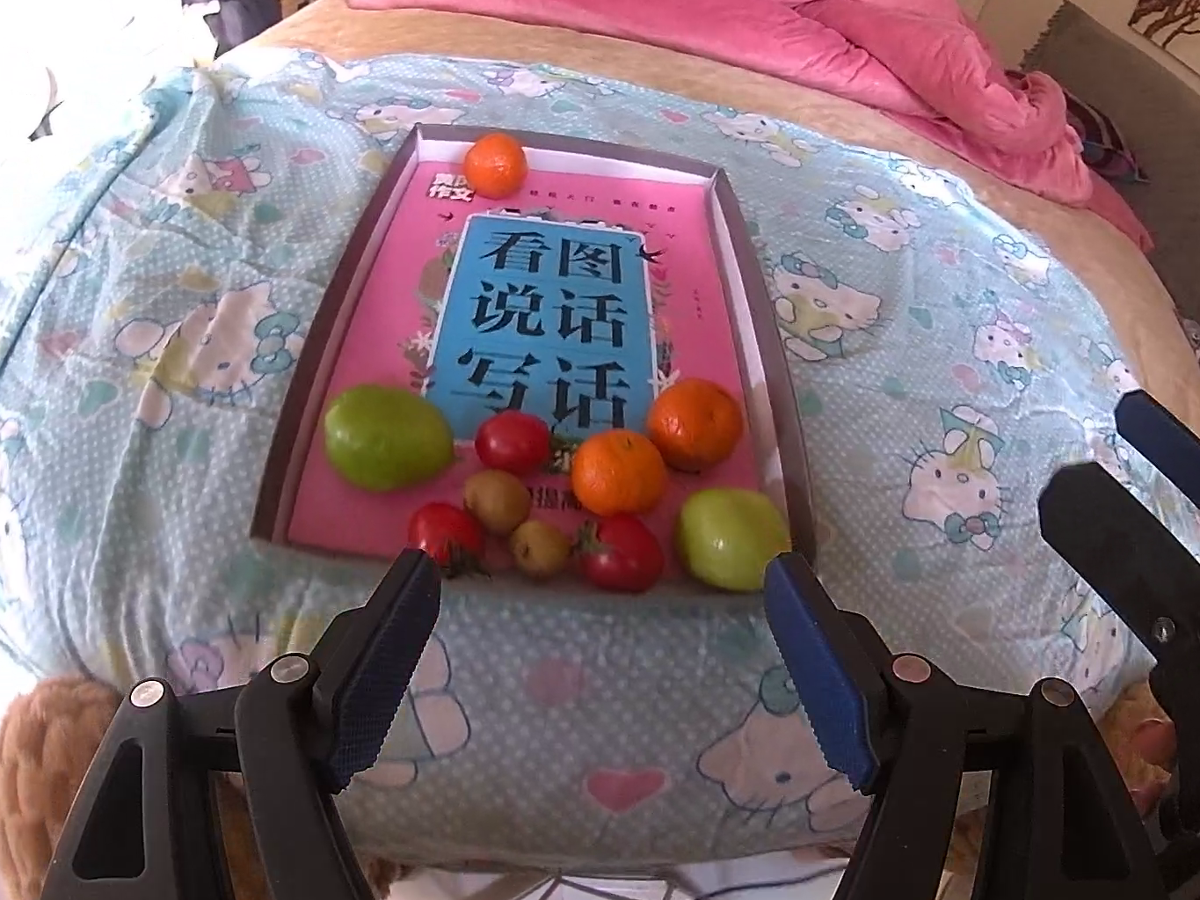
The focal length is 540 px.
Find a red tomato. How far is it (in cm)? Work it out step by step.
Pixel: (620, 553)
Edge pixels: (579, 553), (663, 553)
Size in the image = 663 - 579 = 84 px
Actual size: about 3.2 cm
Distance from the camera = focal length * actual size / size in the image = 540 * 3.2 / 84 = 20.6 cm
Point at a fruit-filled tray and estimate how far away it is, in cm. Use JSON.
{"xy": [562, 299], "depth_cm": 29.2}
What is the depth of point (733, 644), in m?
0.213
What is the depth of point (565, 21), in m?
0.602
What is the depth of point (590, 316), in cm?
28.9
